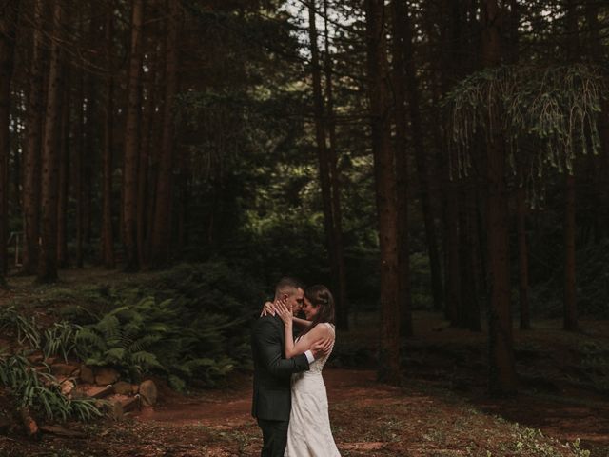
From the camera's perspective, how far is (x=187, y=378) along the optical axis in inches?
478

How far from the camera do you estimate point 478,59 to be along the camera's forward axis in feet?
47.2

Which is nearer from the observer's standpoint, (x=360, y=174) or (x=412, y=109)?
(x=412, y=109)

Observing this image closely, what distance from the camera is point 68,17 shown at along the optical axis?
1714 centimetres

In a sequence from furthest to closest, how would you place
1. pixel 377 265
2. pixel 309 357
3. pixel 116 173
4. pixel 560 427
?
pixel 116 173
pixel 377 265
pixel 560 427
pixel 309 357

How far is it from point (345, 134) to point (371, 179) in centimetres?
655

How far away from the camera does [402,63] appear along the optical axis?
1330cm

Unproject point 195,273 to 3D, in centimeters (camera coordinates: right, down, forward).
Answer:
(-291, 121, 1648)

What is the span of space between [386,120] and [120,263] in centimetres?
1510

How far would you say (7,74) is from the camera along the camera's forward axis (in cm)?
1329

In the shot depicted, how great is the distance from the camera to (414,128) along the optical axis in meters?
19.8

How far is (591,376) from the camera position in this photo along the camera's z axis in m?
15.4

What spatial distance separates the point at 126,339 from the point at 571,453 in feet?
24.7

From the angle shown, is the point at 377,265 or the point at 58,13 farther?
the point at 377,265

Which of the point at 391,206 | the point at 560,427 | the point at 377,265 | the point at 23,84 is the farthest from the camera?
the point at 377,265

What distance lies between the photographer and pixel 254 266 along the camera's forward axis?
2612 centimetres

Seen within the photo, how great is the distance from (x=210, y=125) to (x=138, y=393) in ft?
17.5

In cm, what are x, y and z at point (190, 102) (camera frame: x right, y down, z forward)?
(-221, -245, 1200)

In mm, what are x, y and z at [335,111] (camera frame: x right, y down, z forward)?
(1369, -5160, 27328)

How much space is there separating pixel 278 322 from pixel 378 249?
24.6m

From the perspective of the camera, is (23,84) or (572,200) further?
(23,84)

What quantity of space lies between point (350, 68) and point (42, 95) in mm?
10466

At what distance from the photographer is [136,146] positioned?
1844 cm
